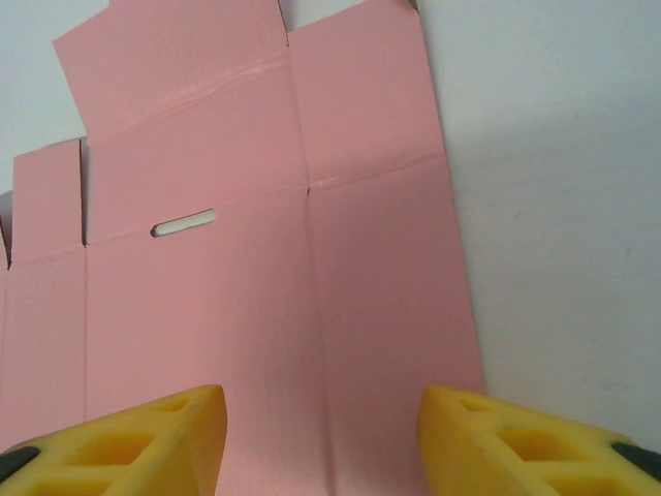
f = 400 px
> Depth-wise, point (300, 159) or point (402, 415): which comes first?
Point (402, 415).
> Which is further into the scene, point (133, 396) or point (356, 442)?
Point (133, 396).
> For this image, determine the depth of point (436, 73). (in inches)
4.1 inches.
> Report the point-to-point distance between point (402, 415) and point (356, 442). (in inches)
0.6 inches.
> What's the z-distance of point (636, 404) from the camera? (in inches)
3.0 inches.
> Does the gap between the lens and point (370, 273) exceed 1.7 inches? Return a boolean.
True
